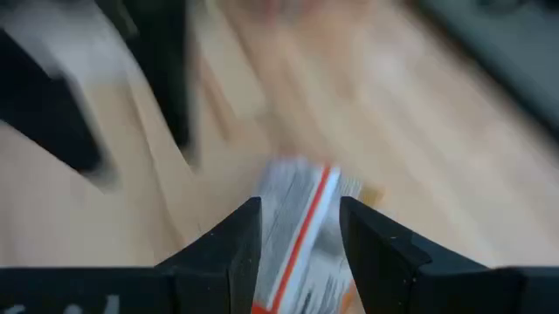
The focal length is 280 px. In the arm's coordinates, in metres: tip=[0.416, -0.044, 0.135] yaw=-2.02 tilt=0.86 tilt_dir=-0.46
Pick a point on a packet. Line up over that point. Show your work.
Packet: pixel (297, 228)
Spot straight below the gripper: (289, 258)
Offset right in the picture ≈ 0.006 m
Offset up in the picture ≈ 0.022 m
Picture right, in the arm's axes = (cos(yaw), sin(yaw)) = (cos(-2.02), sin(-2.02)) = (-0.434, -0.901)
Picture up, in the arm's axes = (-sin(yaw), cos(yaw)) = (0.901, -0.434)
Move = offset right · picture right + offset up · picture up = 0.006 · (-0.434, -0.901) + 0.022 · (0.901, -0.434) = (0.017, -0.015) m
New position = tip + move = (0.416, -0.044) + (0.017, -0.015) = (0.433, -0.059) m
Distance to move = √(0.017² + (-0.015)²) = 0.023 m
Lined up before moving (within 0.02 m)? 0.023 ≥ 0.02, so no
